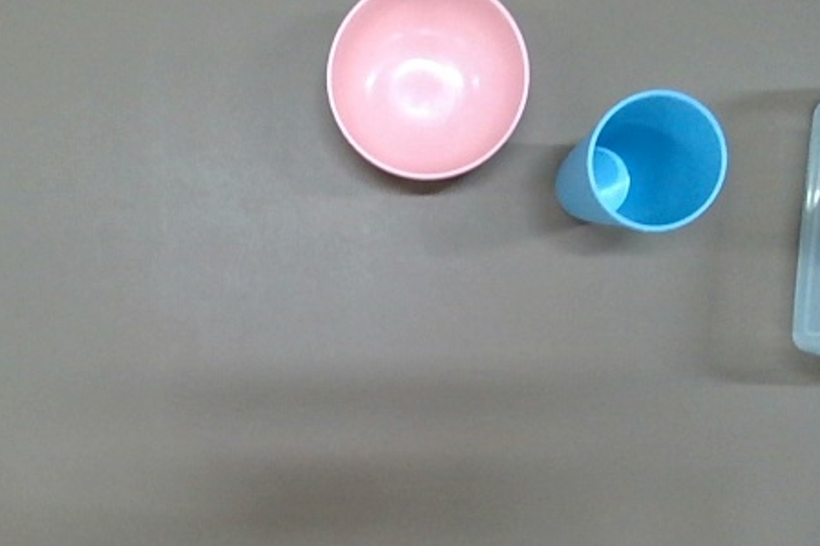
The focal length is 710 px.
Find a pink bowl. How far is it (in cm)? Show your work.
Pixel: (428, 53)
Opposite edges: (357, 4), (500, 147)
Size in pixels = √((500 − 357)² + (147 − 4)²) = 202 px
Real size ≈ 13.6 cm
Depth = focal length × real size ÷ size in pixels = 710 × 13.6 ÷ 202 = 47.8 cm
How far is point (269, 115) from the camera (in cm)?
53.2
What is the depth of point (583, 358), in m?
0.538
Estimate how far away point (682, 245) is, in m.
0.530
